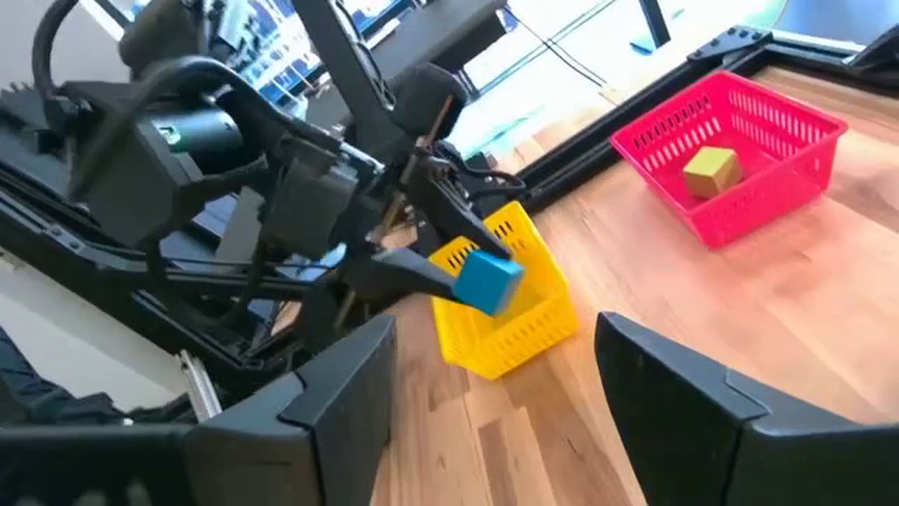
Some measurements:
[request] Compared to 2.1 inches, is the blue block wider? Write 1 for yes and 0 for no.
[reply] 0
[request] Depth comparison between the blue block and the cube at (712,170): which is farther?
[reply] cube
